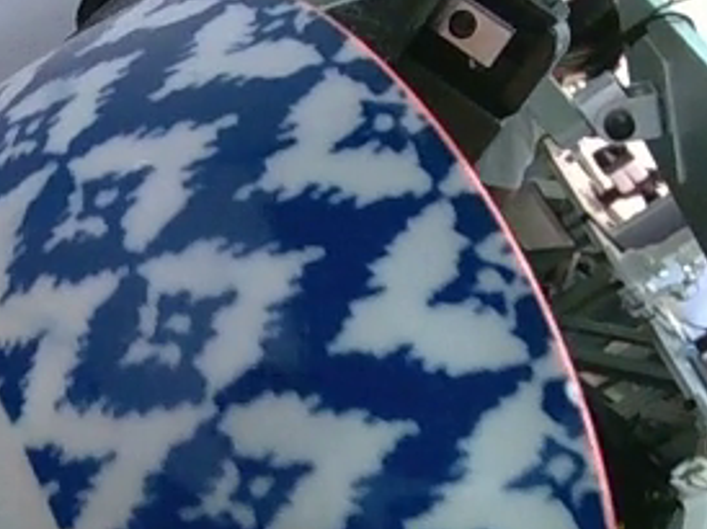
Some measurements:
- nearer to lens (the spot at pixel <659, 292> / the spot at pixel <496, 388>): the spot at pixel <496, 388>
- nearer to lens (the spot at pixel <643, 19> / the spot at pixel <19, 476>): the spot at pixel <19, 476>
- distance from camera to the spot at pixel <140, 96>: 4 inches
